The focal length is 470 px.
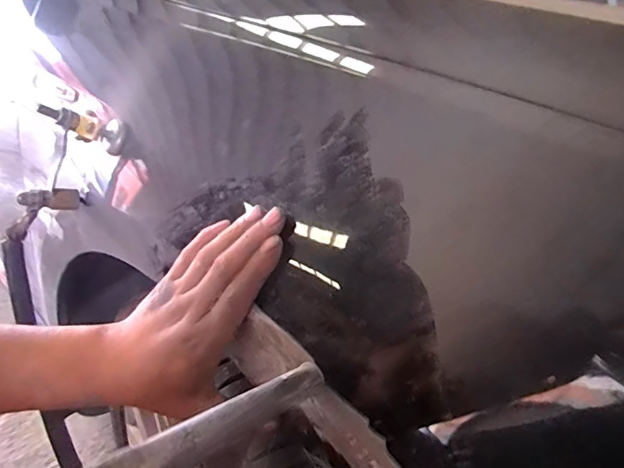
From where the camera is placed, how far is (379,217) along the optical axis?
279 millimetres

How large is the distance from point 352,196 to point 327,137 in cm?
4.8

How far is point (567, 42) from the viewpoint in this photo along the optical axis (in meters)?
0.290

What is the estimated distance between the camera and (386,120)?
0.295 m

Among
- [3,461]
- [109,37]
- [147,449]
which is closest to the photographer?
[147,449]

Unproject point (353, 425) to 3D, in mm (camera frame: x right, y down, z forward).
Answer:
(24, 109, 266)

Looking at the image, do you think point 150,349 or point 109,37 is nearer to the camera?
point 150,349

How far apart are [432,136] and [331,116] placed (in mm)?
77

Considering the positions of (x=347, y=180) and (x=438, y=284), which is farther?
(x=347, y=180)

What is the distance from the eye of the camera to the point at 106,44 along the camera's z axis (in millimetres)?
856

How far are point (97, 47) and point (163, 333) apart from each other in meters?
0.753

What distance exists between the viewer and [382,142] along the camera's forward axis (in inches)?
11.52

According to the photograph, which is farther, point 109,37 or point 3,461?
point 3,461

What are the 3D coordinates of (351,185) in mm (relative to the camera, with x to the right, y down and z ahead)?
(25, -31, 294)

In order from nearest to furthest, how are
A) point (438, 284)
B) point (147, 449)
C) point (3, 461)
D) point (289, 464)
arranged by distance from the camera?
point (147, 449), point (438, 284), point (289, 464), point (3, 461)

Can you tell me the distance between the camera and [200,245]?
0.322 meters

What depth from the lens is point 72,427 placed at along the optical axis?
41.49 inches

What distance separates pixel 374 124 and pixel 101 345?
0.804 ft

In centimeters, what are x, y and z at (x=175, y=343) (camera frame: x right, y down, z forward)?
(-9.1, 7.3, 31.0)

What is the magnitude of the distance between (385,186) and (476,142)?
57 mm

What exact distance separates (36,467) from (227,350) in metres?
0.951

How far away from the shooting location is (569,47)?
28.7cm

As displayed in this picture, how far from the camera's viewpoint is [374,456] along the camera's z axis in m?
0.261
